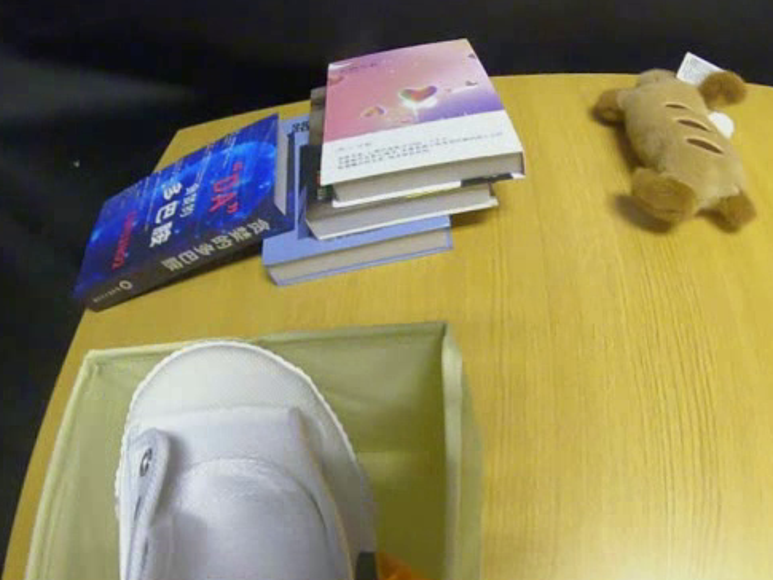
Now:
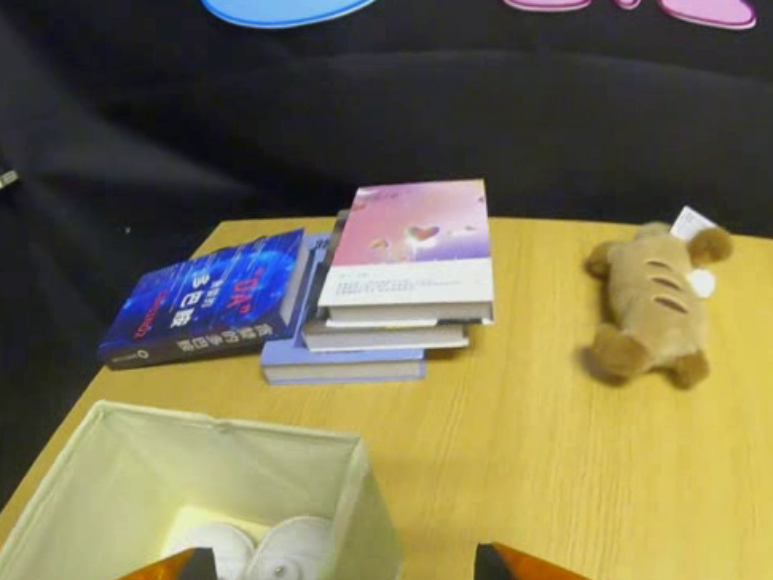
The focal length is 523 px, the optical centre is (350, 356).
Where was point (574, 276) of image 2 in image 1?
[586, 126]
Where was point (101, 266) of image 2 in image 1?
[56, 208]
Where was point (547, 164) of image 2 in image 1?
[527, 26]
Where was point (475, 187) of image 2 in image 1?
[461, 45]
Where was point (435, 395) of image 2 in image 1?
[471, 266]
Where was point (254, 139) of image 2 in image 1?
[196, 39]
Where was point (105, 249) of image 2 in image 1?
[56, 189]
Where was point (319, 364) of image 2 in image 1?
[331, 252]
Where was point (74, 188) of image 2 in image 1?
[8, 137]
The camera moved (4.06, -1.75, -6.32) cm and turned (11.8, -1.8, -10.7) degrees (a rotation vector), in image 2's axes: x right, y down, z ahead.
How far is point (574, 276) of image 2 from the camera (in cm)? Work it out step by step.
Same point in image 1: (586, 126)
Lens distortion: too large to triangulate
Depth ≈ 56.6 cm
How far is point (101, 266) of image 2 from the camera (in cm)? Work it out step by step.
Same point in image 1: (56, 208)
Lens distortion: too large to triangulate
Depth ≈ 90.9 cm
